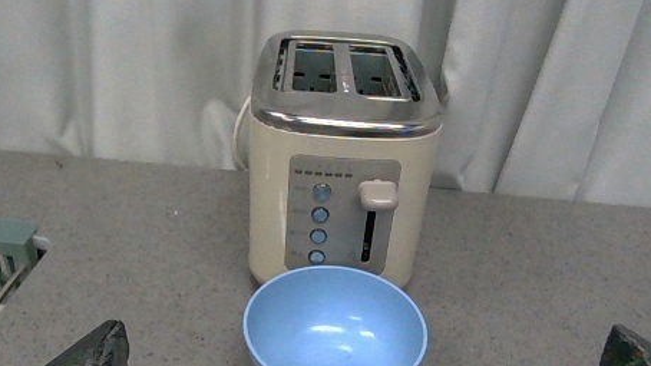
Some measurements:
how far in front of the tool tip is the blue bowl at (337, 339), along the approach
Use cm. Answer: About 29.2 centimetres
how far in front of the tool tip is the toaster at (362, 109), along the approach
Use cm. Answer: About 33.8 centimetres
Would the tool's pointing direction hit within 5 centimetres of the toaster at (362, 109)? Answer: No
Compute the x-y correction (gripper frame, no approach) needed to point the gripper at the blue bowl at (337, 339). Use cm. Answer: Right: 1.6 centimetres, then down: 24.6 centimetres
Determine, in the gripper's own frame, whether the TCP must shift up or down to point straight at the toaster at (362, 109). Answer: Down
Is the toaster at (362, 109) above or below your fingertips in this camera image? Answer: Above
